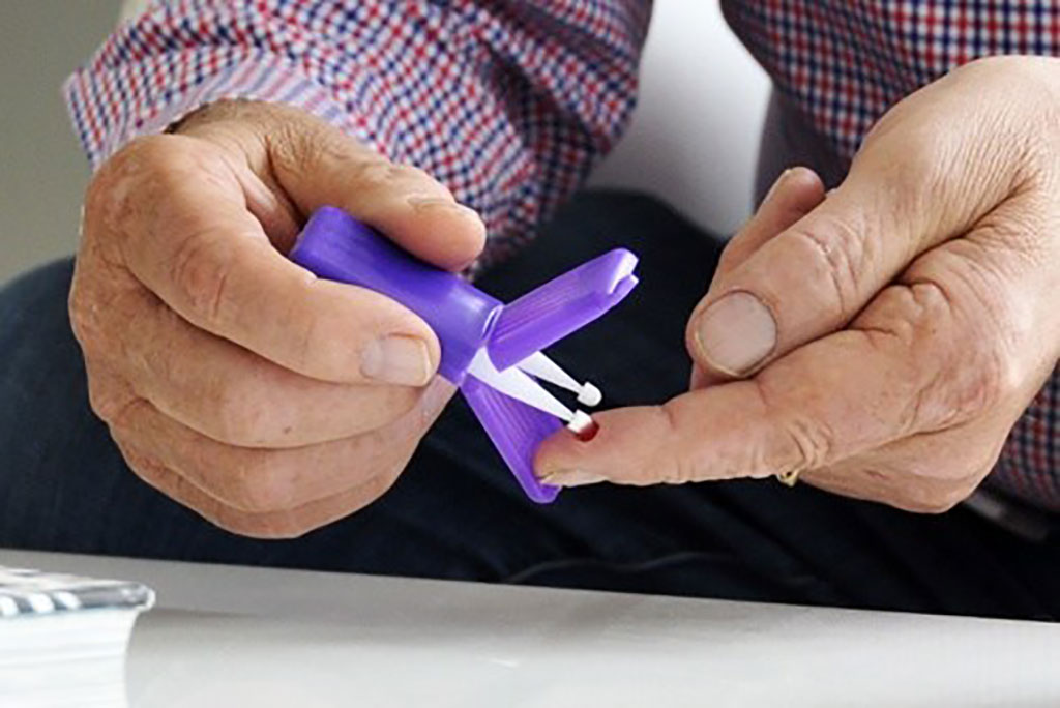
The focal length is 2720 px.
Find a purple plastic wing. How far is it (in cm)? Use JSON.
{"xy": [561, 306], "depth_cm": 51.8}
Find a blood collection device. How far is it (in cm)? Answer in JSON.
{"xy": [481, 330], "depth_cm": 53.0}
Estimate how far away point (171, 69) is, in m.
0.702
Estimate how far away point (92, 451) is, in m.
0.713
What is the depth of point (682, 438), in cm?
54.0
